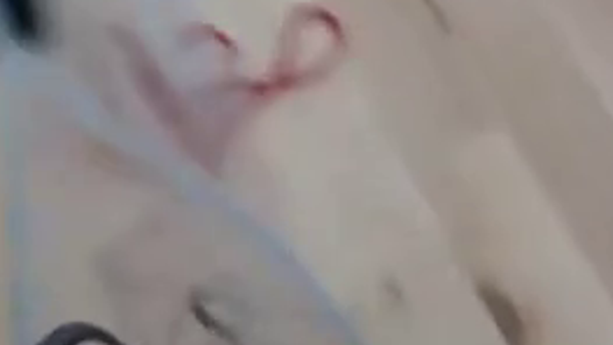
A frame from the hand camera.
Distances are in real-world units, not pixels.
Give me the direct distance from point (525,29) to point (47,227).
8.6 inches

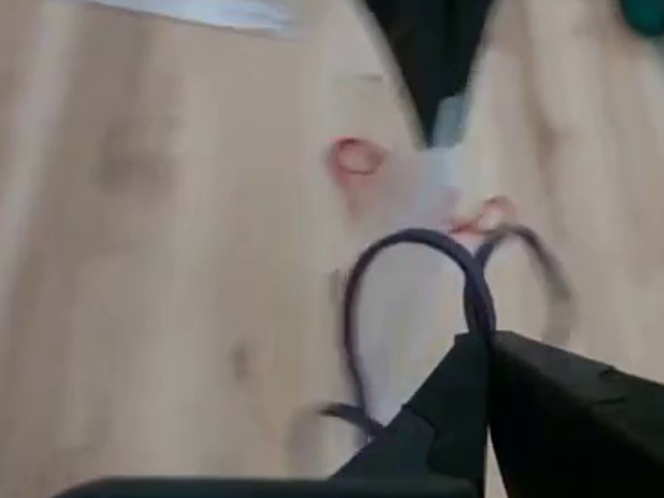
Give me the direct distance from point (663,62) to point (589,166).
6.9 inches

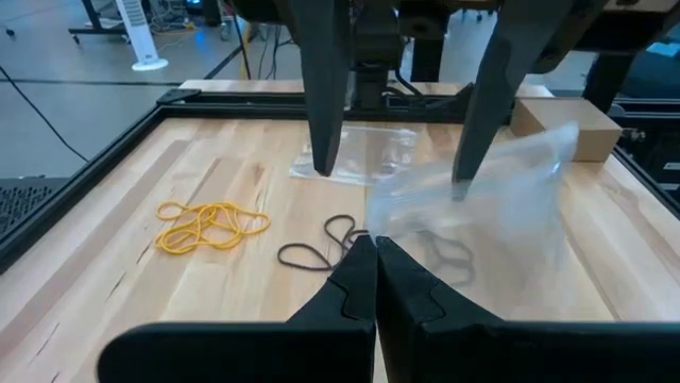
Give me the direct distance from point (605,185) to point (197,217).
20.2 inches

